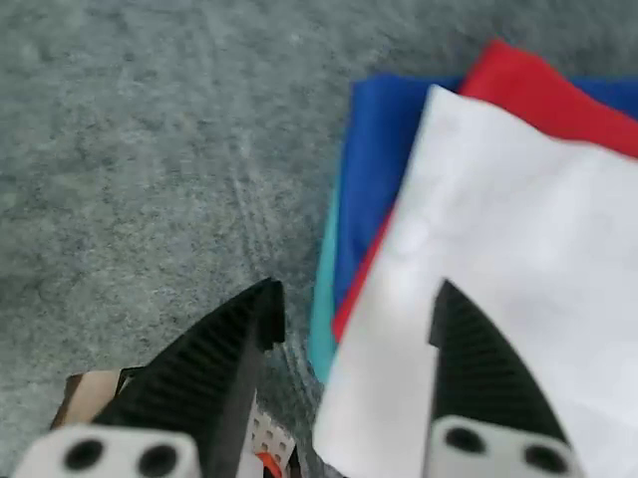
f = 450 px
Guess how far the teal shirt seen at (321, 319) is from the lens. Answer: 224 mm
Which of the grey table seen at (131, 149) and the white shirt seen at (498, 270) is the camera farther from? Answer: the grey table
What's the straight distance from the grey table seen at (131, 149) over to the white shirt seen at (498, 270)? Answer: 167 mm
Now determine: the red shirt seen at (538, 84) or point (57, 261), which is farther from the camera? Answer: point (57, 261)
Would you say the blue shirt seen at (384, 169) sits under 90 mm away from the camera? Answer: no
